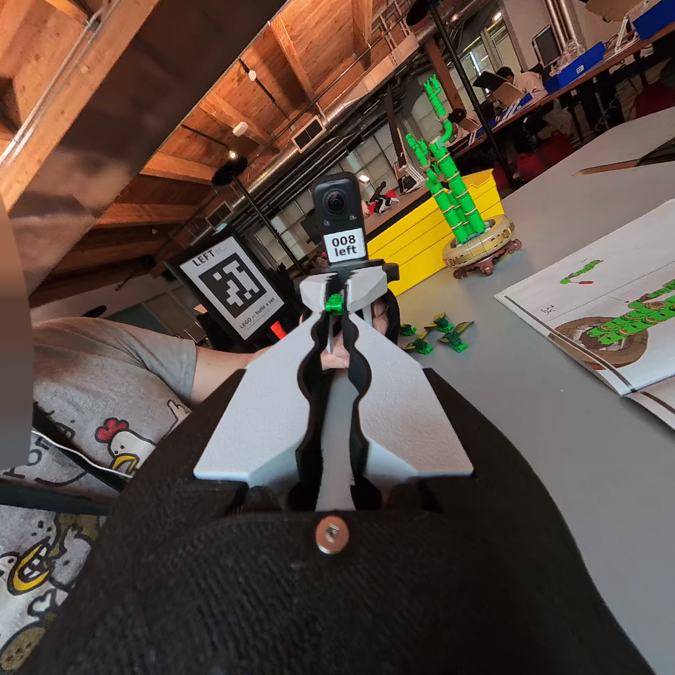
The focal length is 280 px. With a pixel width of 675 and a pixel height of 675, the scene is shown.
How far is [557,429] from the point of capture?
174mm

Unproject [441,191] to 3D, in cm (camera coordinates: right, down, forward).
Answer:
(14.0, -19.8, 38.4)

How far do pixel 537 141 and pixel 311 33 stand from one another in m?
3.87

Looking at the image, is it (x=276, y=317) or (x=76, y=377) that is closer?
(x=76, y=377)

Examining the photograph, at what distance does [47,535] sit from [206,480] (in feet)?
0.96

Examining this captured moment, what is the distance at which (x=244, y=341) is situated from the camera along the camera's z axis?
0.83m

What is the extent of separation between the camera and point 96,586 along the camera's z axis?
47mm

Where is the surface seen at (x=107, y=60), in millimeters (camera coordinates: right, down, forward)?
(-1887, -2270, 2319)

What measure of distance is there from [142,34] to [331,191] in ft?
11.32

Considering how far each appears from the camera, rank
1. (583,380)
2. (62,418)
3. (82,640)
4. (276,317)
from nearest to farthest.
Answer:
(82,640) < (583,380) < (62,418) < (276,317)

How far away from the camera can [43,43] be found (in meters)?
2.32

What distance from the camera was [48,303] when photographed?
4.84 m

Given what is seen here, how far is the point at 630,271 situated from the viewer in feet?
0.79

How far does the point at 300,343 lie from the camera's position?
0.351 feet

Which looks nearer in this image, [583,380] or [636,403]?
[636,403]

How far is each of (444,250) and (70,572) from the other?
53.6cm

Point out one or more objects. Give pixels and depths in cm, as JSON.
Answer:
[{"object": "partly built green bamboo model", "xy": [460, 204], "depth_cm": 39.0}, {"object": "grey table", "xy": [511, 402], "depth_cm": 20.9}]

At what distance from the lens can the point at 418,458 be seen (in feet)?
0.22
